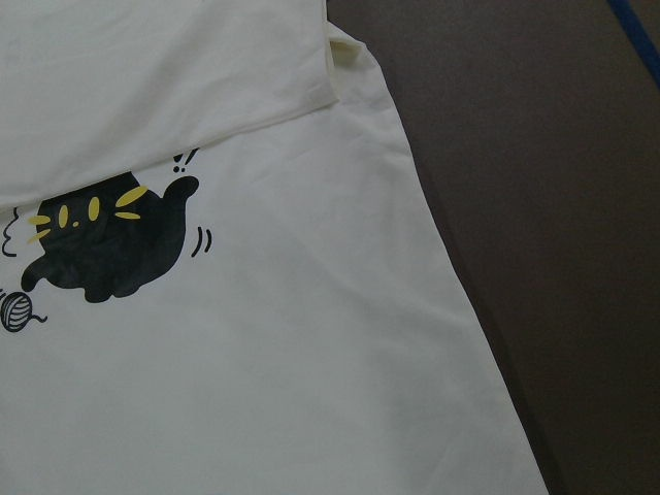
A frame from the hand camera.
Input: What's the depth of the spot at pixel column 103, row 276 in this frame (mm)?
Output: 351 mm
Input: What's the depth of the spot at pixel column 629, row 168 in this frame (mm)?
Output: 267 mm
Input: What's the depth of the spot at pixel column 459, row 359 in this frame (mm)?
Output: 265 mm
